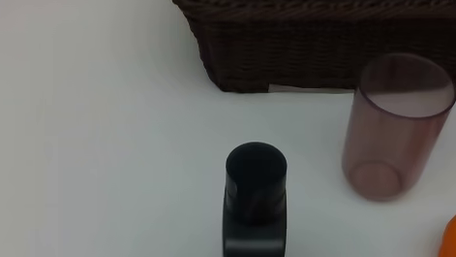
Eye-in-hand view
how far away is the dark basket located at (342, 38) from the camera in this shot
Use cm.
About 48cm
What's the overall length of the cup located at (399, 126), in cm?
About 11cm
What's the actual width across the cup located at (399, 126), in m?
About 0.06m
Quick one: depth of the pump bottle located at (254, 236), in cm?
About 30cm
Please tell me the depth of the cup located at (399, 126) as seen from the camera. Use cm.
About 39cm
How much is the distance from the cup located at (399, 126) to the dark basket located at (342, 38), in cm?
About 13cm
